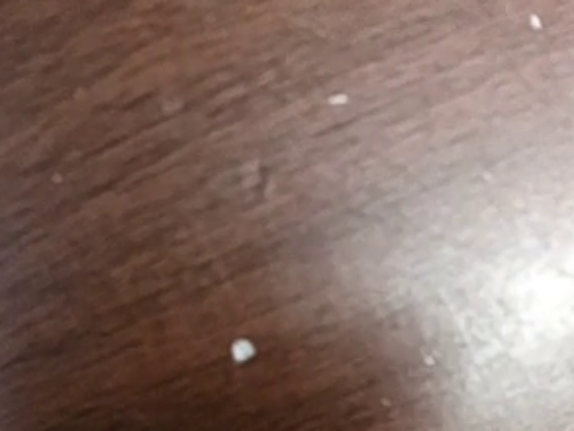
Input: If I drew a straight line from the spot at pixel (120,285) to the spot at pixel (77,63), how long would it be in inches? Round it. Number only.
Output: 1
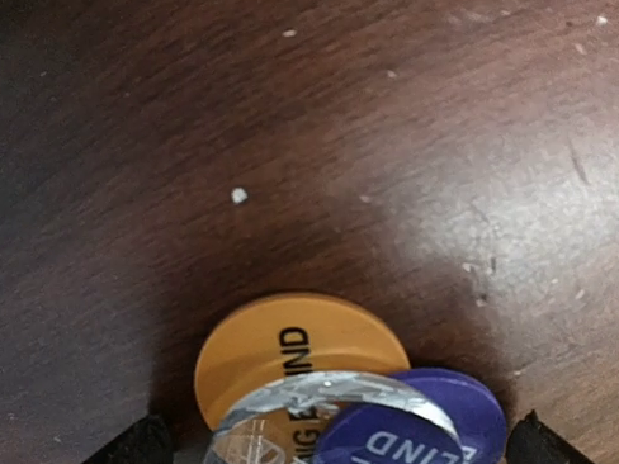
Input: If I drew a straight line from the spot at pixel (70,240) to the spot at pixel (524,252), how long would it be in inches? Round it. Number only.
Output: 4
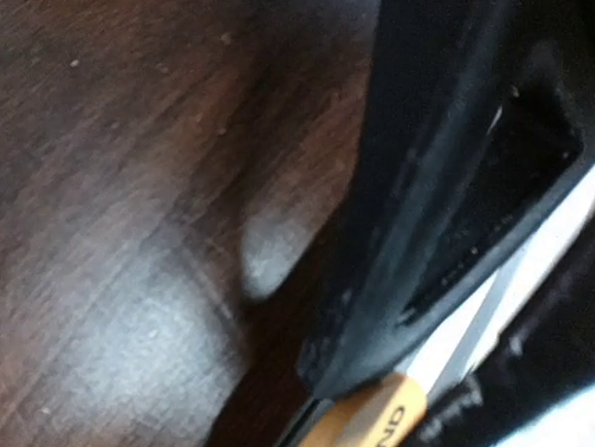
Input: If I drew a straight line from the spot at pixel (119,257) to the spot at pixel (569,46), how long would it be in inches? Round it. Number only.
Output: 3
